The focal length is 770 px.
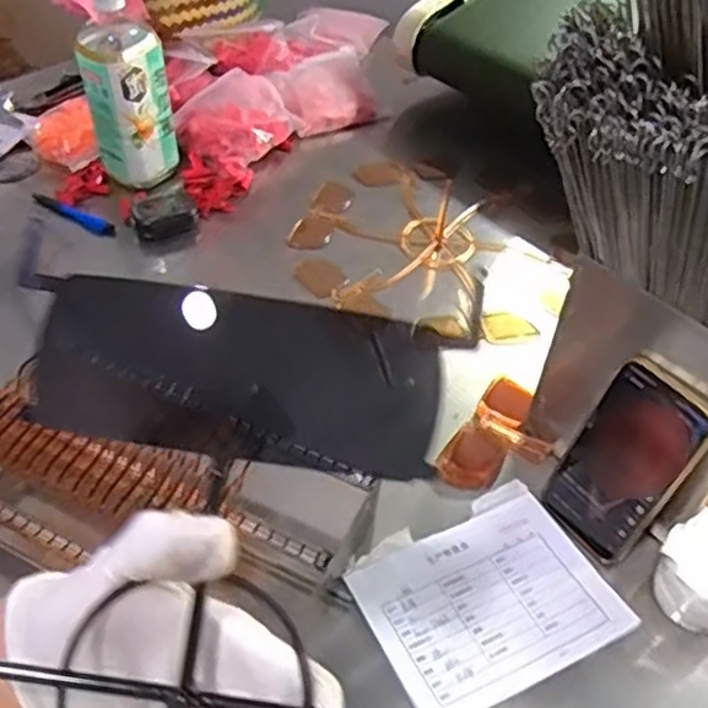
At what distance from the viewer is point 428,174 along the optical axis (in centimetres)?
97.2

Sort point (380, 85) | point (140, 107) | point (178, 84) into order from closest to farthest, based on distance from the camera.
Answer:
point (140, 107), point (178, 84), point (380, 85)

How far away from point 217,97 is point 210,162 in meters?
0.122

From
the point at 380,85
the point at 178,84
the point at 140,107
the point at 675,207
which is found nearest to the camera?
the point at 675,207

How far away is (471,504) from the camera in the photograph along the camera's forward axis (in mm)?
638

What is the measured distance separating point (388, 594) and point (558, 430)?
0.215 metres

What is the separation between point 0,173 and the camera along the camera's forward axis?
941mm

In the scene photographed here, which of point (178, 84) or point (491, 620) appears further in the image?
point (178, 84)

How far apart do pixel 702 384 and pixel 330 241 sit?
46.0cm

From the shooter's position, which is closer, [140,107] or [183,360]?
[183,360]

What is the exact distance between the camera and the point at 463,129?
1038mm

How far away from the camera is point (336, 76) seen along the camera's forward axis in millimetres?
1056

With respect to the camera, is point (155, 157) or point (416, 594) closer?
point (416, 594)

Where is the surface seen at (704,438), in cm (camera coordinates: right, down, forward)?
(23.1, 5.6, 53.1)

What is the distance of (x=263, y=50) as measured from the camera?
39.96 inches

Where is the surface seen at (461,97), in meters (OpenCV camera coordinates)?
(0.145, -0.350, 1.064)

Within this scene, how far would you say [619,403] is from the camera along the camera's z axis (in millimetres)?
569

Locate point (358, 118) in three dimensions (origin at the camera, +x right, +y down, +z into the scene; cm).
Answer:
(0.5, -31.7, 103.7)

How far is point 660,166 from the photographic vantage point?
1.475 feet

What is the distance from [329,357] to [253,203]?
0.366 metres

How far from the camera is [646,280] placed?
1.704 feet

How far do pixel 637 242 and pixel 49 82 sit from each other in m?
0.881

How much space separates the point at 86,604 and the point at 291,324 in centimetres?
44.1
